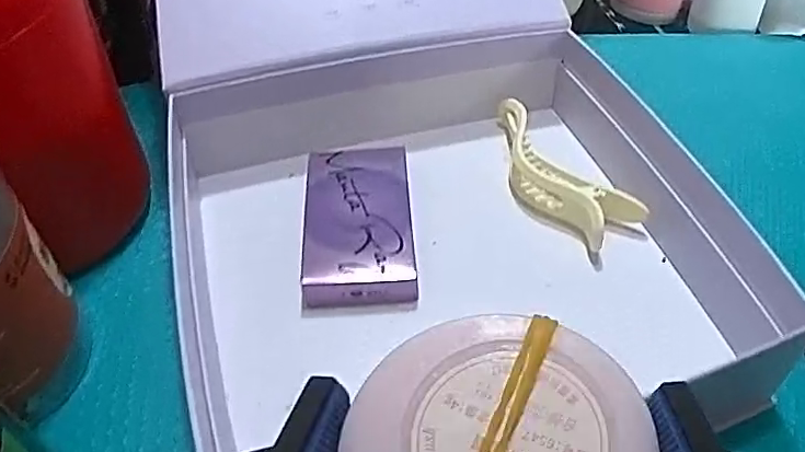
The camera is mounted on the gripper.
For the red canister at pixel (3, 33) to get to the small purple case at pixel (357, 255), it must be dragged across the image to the right.
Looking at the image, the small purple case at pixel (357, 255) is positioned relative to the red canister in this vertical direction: down.
